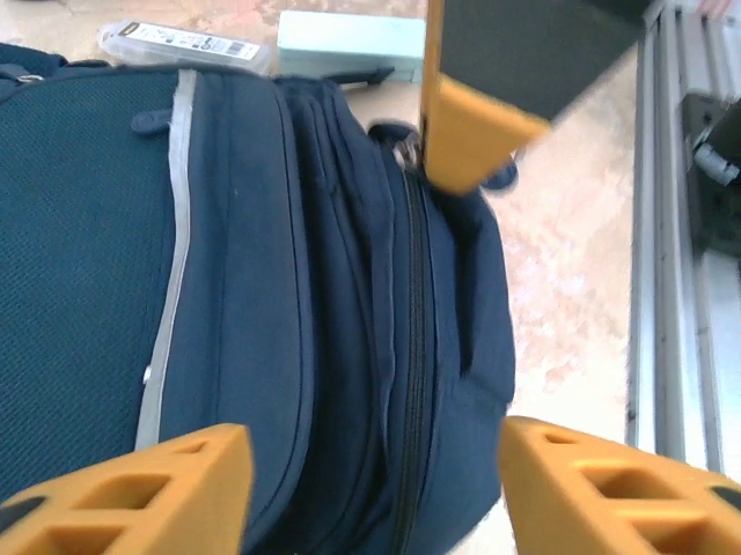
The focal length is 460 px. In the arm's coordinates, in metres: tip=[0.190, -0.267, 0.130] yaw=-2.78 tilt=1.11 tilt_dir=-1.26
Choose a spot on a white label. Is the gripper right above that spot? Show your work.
White label: at (202, 43)
Going straight down, the gripper lands at: (350, 534)
Offset right in the picture ≈ -0.130 m
Offset up in the picture ≈ 0.339 m
Picture right, in the arm's axes = (cos(yaw), sin(yaw)) = (cos(-2.78), sin(-2.78)) = (-0.935, -0.354)
Picture up, in the arm's axes = (-sin(yaw), cos(yaw)) = (0.354, -0.935)
Move = offset right × picture right + offset up × picture up = -0.130 × (-0.935, -0.354) + 0.339 × (0.354, -0.935) = (0.242, -0.271) m
New position = tip + move = (0.190, -0.267) + (0.242, -0.271) = (0.432, -0.538) m
Distance to move = √(0.242² + (-0.271)²) = 0.363 m
Lined up (within 0.02 m)? 0.363 ≥ 0.02, so no
